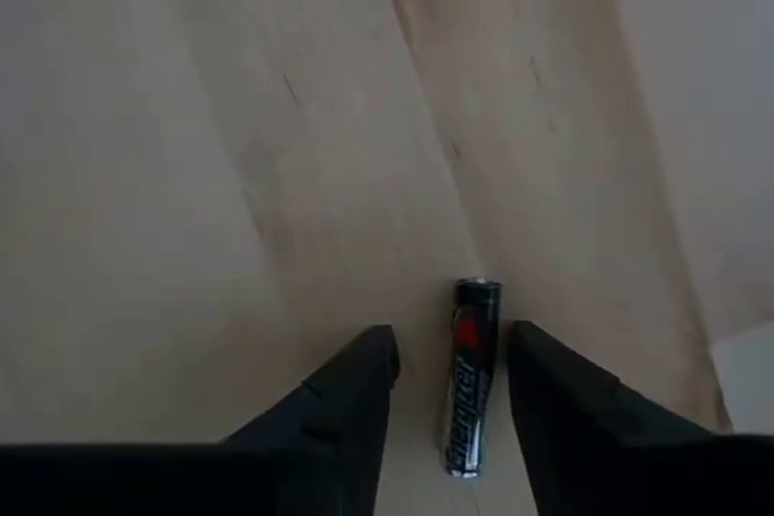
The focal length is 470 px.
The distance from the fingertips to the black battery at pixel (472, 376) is 19mm.
